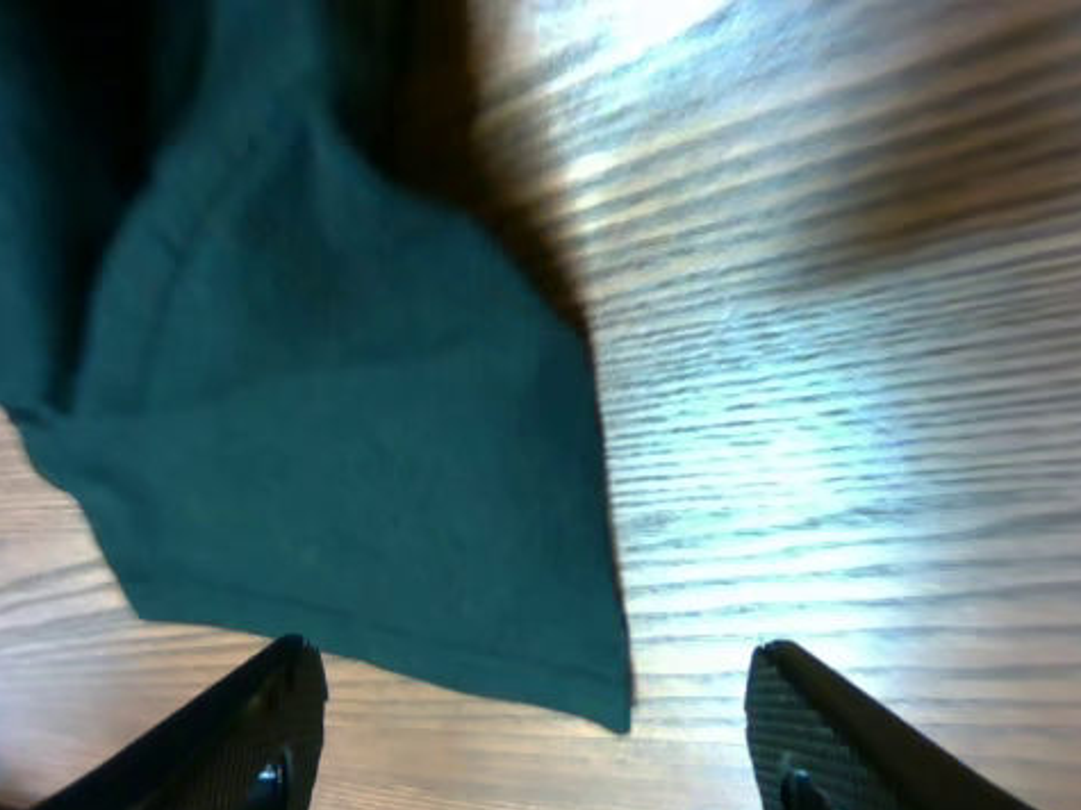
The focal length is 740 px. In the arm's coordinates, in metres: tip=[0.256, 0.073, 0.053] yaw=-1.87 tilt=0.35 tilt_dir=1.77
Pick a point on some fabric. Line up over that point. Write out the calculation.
Fabric: pixel (126, 258)
Where the gripper would land: (632, 413)
Error right in the image: about -0.108 m
Error up in the image: about 0.022 m
Image right, in the arm's axes = (cos(yaw), sin(yaw)) = (cos(-1.87), sin(-1.87)) = (-0.295, -0.956)
Image up, in the arm's axes = (-sin(yaw), cos(yaw)) = (0.956, -0.295)
Move = error right * image right + error up * image up = -0.108 * (-0.295, -0.956) + 0.022 * (0.956, -0.295) = (0.053, 0.097) m
New position = tip + move = (0.256, 0.073) + (0.053, 0.097) = (0.309, 0.170) m
Distance to move = sqrt(0.053^2 + 0.097^2) = 0.111 m
Already lined up (within 0.02 m)? 0.111 >= 0.02, so no
